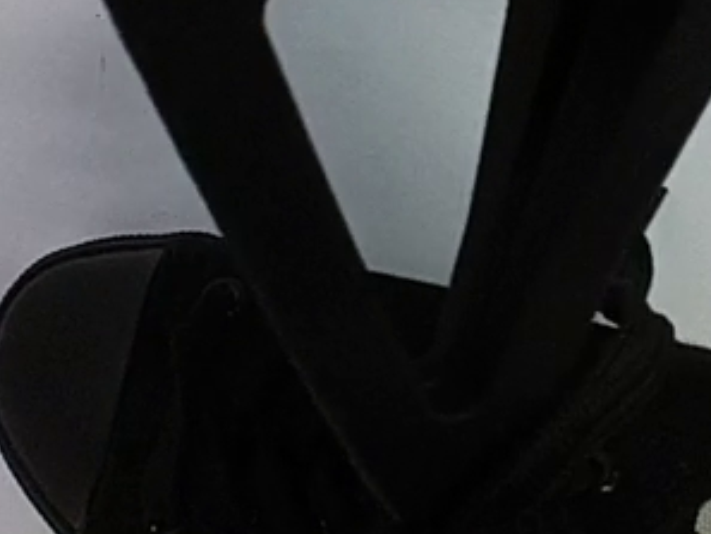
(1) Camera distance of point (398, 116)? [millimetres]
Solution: Its depth is about 215 mm.
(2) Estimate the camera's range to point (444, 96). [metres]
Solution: Estimated at 0.212 m.
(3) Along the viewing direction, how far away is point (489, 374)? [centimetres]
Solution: It's roughly 8.9 cm from the lens.
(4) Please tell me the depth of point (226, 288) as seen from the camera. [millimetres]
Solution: Point (226, 288) sits about 161 mm away.
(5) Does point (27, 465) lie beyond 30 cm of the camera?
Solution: No
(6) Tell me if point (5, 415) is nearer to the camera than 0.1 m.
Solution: No
